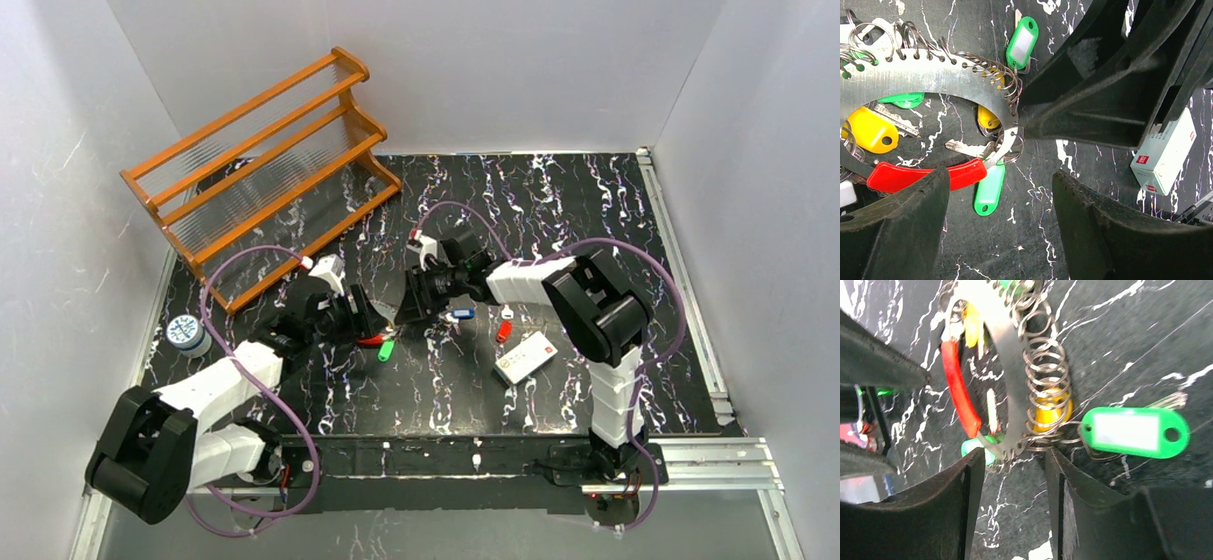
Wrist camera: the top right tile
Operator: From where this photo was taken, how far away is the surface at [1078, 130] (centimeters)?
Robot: Roughly 18.4 cm.
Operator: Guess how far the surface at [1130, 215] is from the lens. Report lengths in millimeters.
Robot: Roughly 82 mm.
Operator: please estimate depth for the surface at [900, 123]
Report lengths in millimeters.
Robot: Roughly 155 mm.
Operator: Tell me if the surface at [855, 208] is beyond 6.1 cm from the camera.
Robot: Yes.
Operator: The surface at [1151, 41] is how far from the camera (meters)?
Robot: Roughly 0.130 m.
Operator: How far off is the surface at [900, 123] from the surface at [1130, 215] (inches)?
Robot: Roughly 5.5 in.
